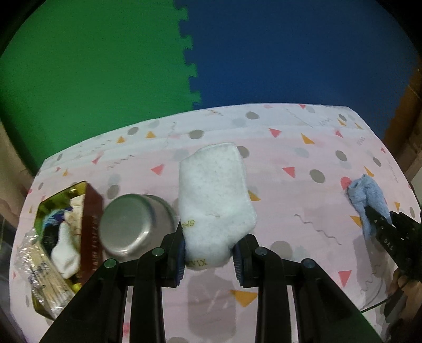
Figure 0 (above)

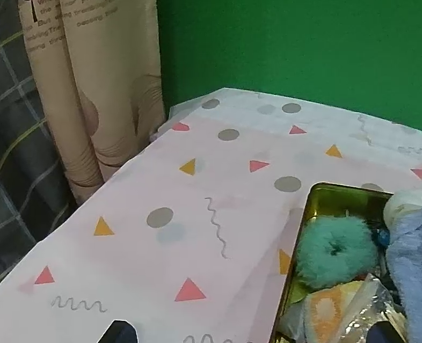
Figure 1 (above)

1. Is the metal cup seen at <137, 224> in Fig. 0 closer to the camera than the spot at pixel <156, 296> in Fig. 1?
Yes
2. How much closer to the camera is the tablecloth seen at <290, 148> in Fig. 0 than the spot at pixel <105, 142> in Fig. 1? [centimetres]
23.5 centimetres
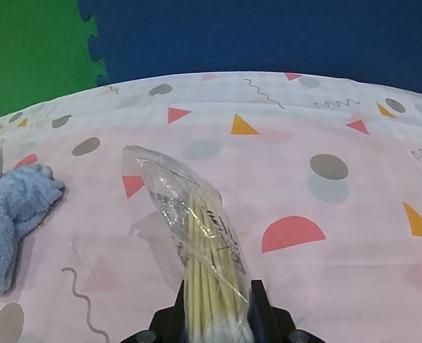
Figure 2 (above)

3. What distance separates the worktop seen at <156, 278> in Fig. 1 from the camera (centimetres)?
30.7 centimetres
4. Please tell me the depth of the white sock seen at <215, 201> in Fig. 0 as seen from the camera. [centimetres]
10.1 centimetres
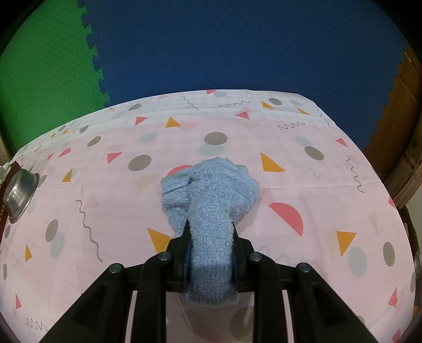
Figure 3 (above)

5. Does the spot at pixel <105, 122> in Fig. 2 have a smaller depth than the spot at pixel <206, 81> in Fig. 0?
Yes
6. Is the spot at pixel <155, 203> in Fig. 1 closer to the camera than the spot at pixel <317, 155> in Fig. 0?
No
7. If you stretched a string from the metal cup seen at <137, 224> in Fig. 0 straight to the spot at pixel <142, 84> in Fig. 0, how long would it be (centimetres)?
32.8 centimetres
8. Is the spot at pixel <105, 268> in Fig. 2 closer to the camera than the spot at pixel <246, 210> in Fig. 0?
No
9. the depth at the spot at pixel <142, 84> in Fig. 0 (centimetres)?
32.1 centimetres
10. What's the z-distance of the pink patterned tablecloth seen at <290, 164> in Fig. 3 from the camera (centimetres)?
17.6 centimetres
